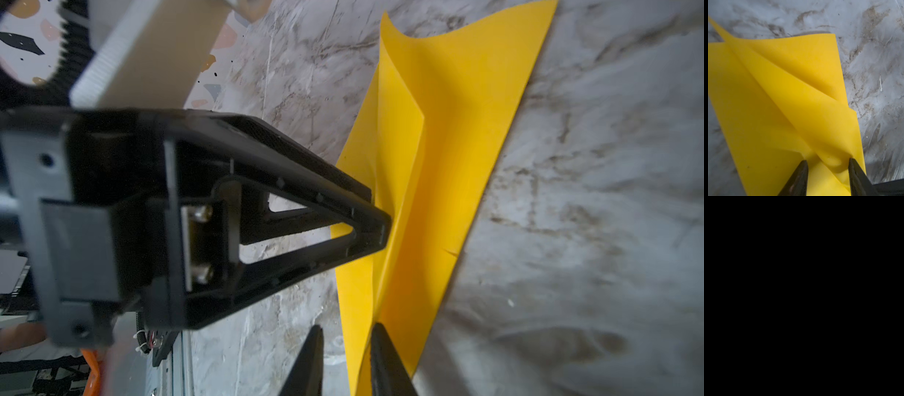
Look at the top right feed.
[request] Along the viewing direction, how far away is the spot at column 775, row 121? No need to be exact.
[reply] 9 centimeters
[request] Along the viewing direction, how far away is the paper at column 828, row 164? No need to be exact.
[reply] 10 centimeters
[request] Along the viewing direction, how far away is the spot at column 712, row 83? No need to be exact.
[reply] 8 centimeters
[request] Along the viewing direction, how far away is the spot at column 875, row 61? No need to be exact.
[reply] 13 centimeters
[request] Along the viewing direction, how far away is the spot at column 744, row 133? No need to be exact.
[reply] 8 centimeters
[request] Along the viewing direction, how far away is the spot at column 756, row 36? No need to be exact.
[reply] 9 centimeters
